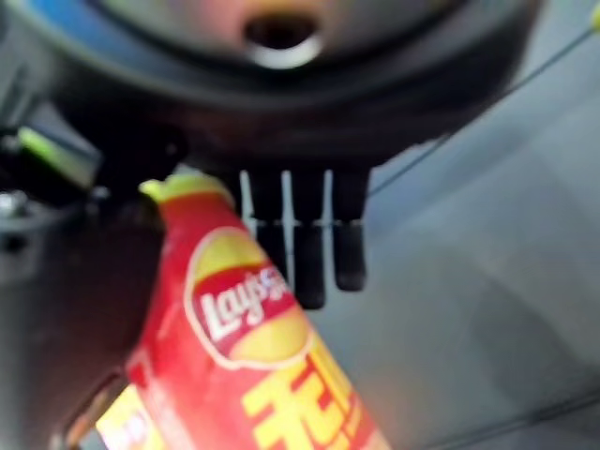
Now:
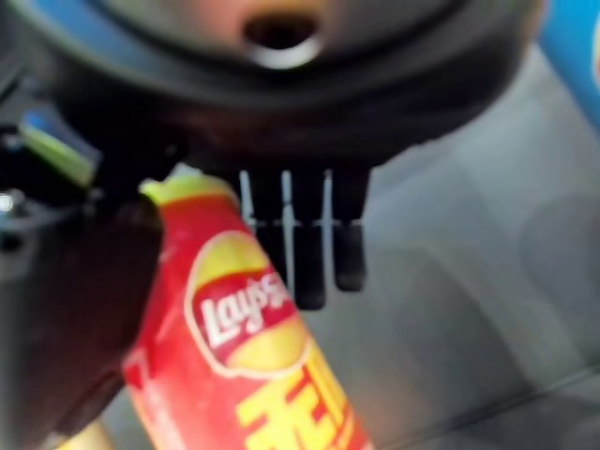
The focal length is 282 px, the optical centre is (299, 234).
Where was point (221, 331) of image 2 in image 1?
moved
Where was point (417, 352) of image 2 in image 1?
[466, 361]
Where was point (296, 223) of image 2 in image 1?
moved
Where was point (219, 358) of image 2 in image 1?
moved
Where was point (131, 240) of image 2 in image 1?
on the gripper
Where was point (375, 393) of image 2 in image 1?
[428, 399]
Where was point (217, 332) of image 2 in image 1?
moved
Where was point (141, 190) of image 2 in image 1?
on the gripper
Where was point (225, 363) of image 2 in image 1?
moved
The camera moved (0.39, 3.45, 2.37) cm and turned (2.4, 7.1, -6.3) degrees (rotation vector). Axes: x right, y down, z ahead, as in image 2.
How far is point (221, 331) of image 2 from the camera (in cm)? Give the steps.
In image 1: it moved, so can't triangulate
Estimated depth ≈ 7.3 cm
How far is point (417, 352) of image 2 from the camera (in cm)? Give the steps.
In image 1: (466, 361)
Lens distortion: small
Without the rotation = (466, 361) rotated by (-2.4, -7.1, 6.3) degrees = (410, 383)
Parallax in y = 383 − 352 = 31 px
Pixels from centre = 383 − 234 = 149 px
Depth = (focal length × move down − pixels from centre × move ahead) ÷ parallax = (282 × 3.45 − 149 × 2.37) ÷ 31 = (972.9 − 353.13) ÷ 31 = 619.77 ÷ 31 = 20.0 cm
